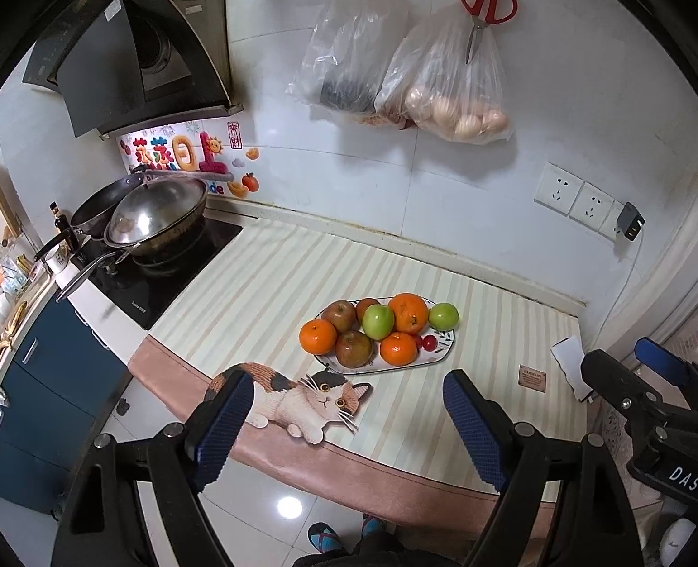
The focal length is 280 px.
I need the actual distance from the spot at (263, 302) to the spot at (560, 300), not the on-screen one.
29.0in.
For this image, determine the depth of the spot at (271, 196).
29.2in.
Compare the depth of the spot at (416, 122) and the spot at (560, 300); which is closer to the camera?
The spot at (416, 122).
